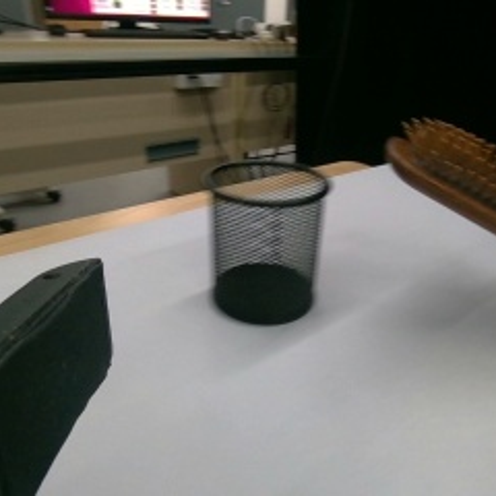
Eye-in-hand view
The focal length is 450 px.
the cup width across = 3 in
